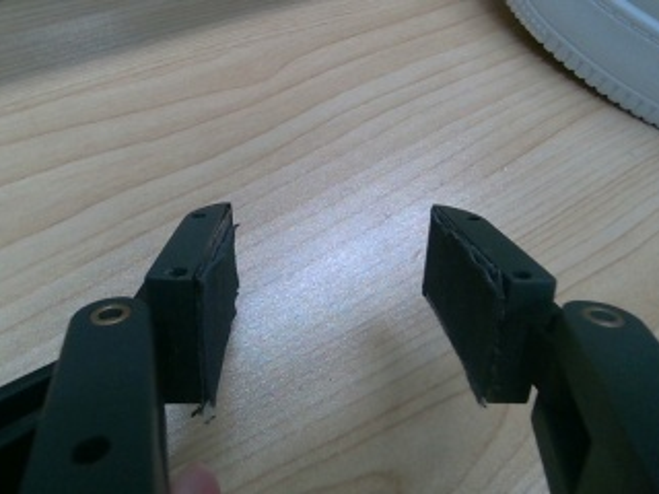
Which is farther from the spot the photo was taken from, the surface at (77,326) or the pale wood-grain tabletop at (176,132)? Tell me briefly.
The pale wood-grain tabletop at (176,132) is more distant.

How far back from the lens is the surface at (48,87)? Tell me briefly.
Looks like 13.6 centimeters.

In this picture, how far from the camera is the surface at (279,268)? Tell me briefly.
12.3 centimeters from the camera.

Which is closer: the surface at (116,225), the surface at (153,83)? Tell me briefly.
The surface at (116,225) is closest.

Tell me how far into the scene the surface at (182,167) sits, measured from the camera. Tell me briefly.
Close to 13.2 centimeters.

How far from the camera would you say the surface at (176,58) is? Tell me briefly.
Somewhere near 15.2 centimeters.

